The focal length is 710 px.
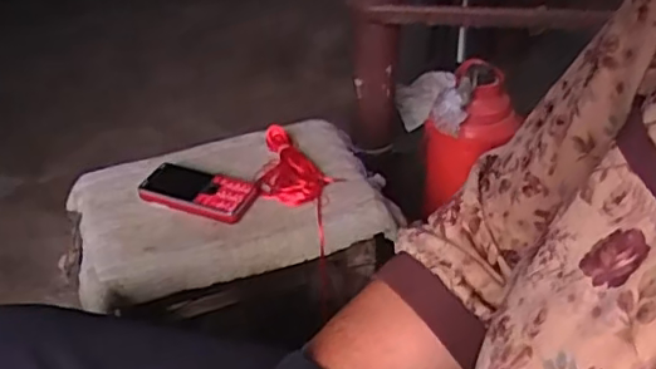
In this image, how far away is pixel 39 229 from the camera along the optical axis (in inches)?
47.06

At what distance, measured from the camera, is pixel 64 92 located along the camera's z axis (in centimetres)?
146.0

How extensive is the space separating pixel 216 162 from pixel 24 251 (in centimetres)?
53.3

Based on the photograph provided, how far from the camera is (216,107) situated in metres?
1.501

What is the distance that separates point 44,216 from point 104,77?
0.359 metres

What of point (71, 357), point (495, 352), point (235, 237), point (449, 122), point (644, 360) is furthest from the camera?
point (449, 122)

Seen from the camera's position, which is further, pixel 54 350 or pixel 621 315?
pixel 54 350

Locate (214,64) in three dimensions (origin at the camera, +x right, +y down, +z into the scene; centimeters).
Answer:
(-23.3, -24.6, 144.6)

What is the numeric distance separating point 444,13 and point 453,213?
2.068 feet

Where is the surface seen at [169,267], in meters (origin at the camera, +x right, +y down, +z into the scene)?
(-0.156, 0.082, 0.691)

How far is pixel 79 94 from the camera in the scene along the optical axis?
145.8 cm

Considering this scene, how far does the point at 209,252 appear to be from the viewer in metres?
0.702

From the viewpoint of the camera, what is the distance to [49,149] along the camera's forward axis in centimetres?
148.8

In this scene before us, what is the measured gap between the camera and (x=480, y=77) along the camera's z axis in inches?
35.01

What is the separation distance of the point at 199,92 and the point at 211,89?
2.7 cm

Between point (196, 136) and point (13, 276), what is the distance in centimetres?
53.0

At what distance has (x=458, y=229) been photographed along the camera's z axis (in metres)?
0.390

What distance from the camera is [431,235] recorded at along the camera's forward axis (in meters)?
0.395

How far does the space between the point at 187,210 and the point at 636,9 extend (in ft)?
1.764

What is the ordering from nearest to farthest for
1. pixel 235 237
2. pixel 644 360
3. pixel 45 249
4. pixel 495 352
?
1. pixel 644 360
2. pixel 495 352
3. pixel 235 237
4. pixel 45 249

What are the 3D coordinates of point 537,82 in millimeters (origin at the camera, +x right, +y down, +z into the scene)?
(455, -223, 1541)

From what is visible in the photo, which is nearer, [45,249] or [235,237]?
[235,237]
